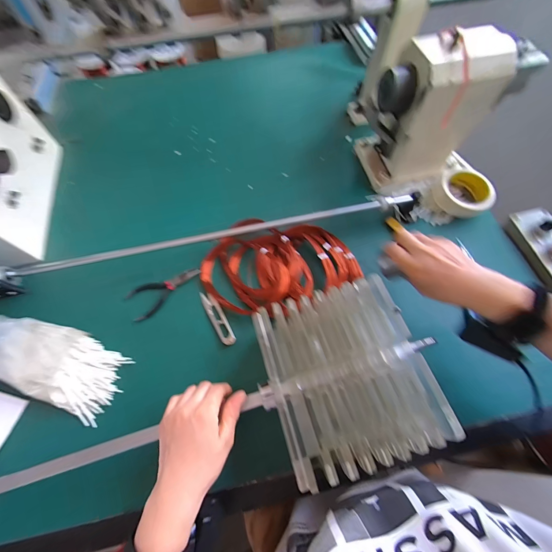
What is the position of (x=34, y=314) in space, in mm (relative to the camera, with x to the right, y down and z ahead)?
(-401, 64, 449)

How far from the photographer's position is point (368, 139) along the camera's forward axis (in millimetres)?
589

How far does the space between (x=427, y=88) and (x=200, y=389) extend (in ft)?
1.699

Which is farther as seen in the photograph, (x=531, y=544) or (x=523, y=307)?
(x=523, y=307)

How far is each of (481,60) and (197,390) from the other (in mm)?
570

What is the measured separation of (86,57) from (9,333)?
2.194 meters

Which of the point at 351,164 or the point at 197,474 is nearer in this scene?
the point at 197,474

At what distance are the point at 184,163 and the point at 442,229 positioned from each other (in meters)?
0.702

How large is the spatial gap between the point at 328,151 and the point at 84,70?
2.104 metres

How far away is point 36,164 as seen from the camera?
54.5cm

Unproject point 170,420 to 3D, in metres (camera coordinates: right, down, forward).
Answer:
(-0.118, 0.162, 0.301)

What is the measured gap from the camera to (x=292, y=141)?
28.07 inches

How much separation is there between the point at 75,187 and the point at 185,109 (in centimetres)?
36.9

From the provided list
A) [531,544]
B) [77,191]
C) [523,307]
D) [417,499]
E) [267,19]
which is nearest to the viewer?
[531,544]

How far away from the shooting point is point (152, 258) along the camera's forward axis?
46.5 cm

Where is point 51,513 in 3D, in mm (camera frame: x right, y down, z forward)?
(-331, 350, 396)

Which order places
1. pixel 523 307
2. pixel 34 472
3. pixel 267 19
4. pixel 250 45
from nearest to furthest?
1. pixel 523 307
2. pixel 34 472
3. pixel 267 19
4. pixel 250 45

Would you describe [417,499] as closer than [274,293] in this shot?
Yes

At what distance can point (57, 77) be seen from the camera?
77.2 cm

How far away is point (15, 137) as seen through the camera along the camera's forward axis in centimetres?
49.8

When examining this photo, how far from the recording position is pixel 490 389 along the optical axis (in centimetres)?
38.9

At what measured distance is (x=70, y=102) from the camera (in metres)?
0.704

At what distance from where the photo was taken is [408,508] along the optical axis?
243 mm
